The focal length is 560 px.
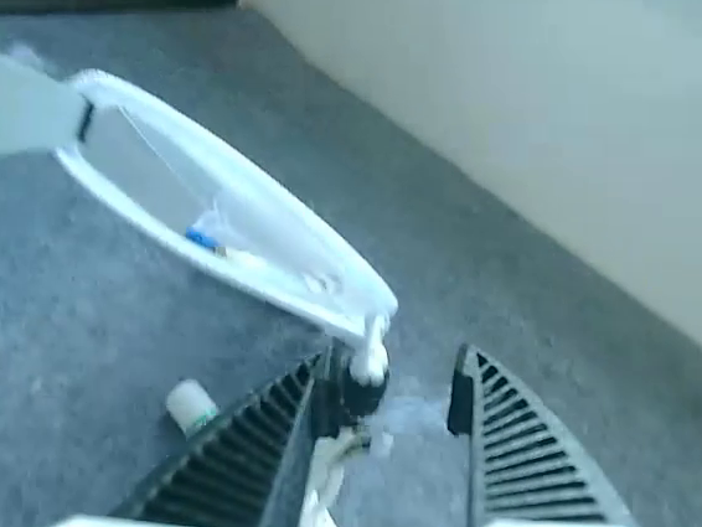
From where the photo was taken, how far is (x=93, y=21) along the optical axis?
0.579m

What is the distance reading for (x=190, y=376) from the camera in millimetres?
311

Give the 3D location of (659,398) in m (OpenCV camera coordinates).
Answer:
(0.209, 0.092, 0.372)

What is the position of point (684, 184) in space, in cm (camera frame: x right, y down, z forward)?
(23.8, -5.7, 38.9)

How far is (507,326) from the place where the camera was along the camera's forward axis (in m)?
0.389

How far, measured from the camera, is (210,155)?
179 millimetres

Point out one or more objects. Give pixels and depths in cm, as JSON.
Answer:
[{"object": "pale wall", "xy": [562, 109], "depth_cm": 43.4}]

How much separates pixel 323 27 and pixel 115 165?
18.35 inches

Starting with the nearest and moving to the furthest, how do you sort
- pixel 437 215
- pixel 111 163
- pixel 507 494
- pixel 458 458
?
pixel 507 494, pixel 111 163, pixel 458 458, pixel 437 215

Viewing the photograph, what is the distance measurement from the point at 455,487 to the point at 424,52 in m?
0.378

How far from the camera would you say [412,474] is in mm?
296

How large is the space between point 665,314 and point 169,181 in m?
0.399

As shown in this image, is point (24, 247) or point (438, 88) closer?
point (24, 247)

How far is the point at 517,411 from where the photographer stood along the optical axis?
4.04 inches

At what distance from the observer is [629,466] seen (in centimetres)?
32.9

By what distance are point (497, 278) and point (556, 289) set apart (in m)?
0.048

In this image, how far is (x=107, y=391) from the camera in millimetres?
297
